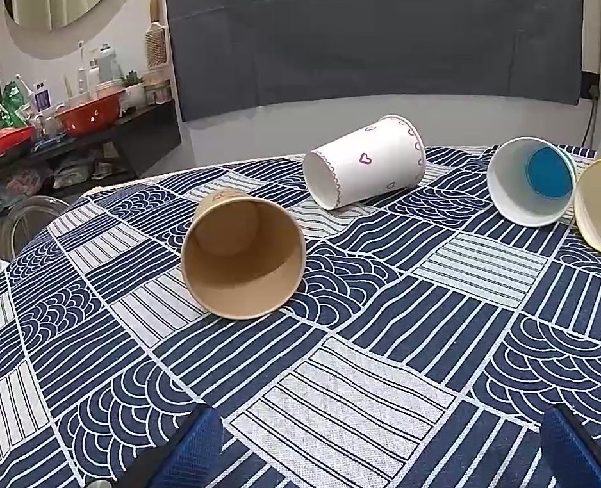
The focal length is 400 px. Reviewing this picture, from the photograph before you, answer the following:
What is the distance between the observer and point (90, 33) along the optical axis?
3.057ft

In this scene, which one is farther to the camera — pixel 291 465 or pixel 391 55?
pixel 391 55

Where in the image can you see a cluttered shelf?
(59, 130)

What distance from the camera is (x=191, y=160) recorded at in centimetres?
112.7

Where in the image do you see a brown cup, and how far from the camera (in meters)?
(243, 262), 0.267 meters

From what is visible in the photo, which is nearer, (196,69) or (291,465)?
(291,465)

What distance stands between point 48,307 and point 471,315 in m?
0.312

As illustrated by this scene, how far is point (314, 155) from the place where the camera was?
322mm

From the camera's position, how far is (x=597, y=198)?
244 millimetres

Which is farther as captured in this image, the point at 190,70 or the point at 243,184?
the point at 190,70

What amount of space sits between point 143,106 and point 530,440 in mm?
1113

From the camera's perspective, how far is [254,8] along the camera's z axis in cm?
91.2

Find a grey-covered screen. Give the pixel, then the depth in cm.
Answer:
[373,13], 89.5 cm

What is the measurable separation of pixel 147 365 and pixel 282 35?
3.161ft

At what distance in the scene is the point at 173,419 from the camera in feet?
0.542

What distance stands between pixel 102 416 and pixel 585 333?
262 millimetres

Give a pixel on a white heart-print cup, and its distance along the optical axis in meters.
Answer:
[364,170], 0.316 meters

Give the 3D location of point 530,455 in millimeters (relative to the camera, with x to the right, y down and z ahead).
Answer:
(87, 82, 118)

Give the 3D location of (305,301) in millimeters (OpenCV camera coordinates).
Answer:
(3, 34, 232)

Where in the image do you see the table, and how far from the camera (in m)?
(380,366), 0.178 m

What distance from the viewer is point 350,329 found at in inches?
8.08

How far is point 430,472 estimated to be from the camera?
4.84 inches
